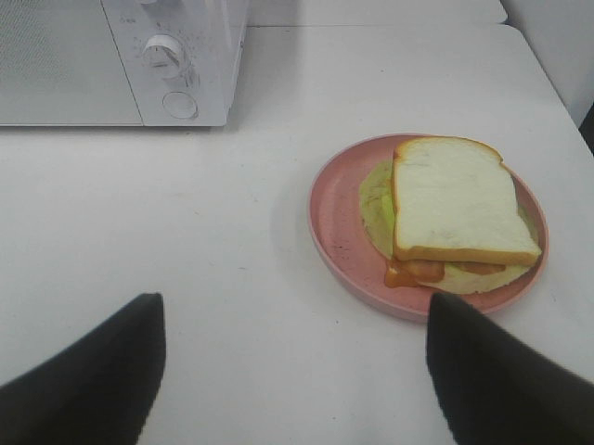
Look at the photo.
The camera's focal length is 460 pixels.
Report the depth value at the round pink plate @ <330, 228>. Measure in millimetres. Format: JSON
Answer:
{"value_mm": 437}
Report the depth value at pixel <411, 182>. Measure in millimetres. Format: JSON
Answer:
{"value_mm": 409}
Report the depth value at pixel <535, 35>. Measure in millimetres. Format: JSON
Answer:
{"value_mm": 642}
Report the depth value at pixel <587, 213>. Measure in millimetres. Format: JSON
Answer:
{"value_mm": 449}
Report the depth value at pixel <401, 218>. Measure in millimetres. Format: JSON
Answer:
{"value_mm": 379}
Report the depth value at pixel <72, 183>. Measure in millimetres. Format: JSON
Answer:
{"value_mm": 493}
